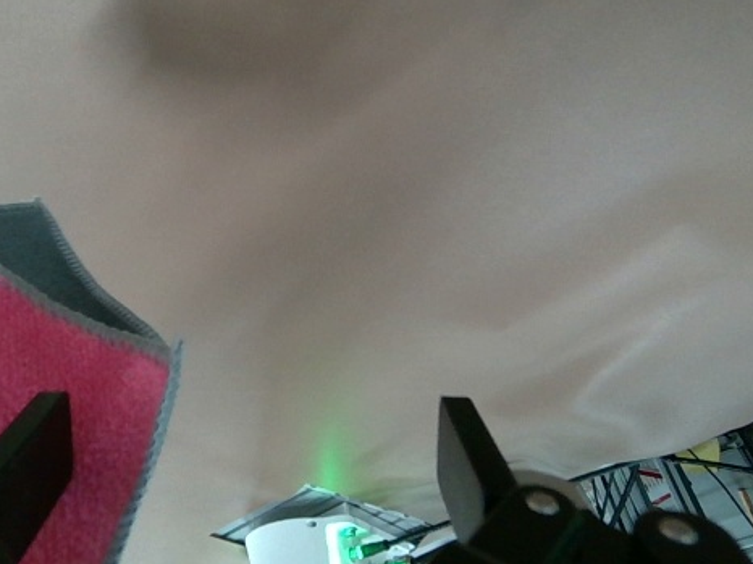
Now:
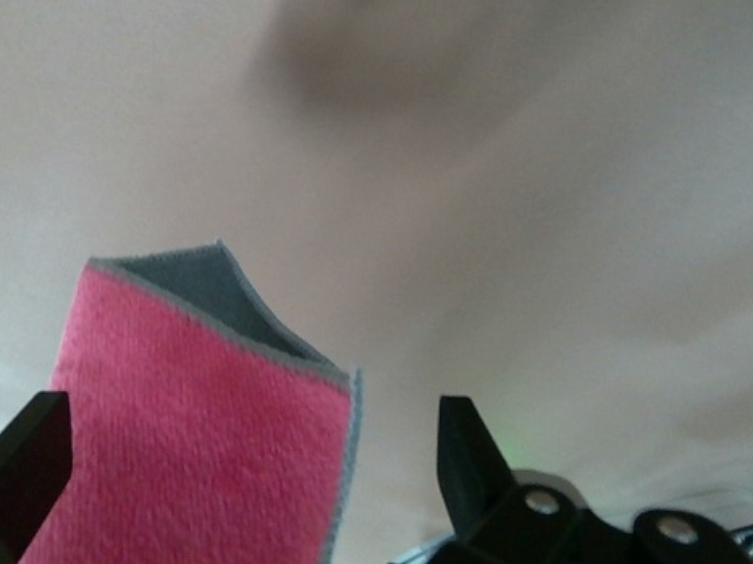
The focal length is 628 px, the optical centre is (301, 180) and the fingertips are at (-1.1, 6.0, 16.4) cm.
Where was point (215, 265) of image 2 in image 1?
[31, 225]
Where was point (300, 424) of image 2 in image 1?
[110, 395]
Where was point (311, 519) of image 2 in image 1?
[112, 492]
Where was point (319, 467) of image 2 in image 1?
[126, 439]
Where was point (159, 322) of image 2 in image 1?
out of view
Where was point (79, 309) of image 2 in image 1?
out of view
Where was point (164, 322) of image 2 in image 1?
out of view
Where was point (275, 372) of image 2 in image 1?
[88, 341]
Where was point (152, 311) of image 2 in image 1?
out of view
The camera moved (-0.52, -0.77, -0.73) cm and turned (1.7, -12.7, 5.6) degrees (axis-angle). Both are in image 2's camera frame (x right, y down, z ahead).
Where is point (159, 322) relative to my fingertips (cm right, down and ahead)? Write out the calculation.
Match in image 1: out of view, so can't triangulate
Depth ≈ 19.0 cm
Right of the camera = (x − centre x) × depth ÷ focal length = (159 − 301) × 19.0 ÷ 628 = -4.3 cm
Down from the camera = (y − centre y) × depth ÷ focal length = (322 − 180) × 19.0 ÷ 628 = 4.3 cm
Offset = (right, down, depth) − fingertips = (-4.3, 4.3, 19.0) − (-1.1, 6.0, 16.4) = (-3.2, -1.7, 2.6) cm
If I closed now, would that point be between the fingertips? no
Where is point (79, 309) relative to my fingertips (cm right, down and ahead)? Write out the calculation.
Match in image 1: out of view, so can't triangulate
Depth ≈ 19.7 cm
Right of the camera = (x − centre x) × depth ÷ focal length = (79 − 301) × 19.7 ÷ 628 = -7.0 cm
Down from the camera = (y − centre y) × depth ÷ focal length = (309 − 180) × 19.7 ÷ 628 = 4.0 cm
Offset = (right, down, depth) − fingertips = (-7.0, 4.0, 19.7) − (-1.1, 6.0, 16.4) = (-5.9, -2.0, 3.3) cm
If I closed now, would that point be between the fingertips? no
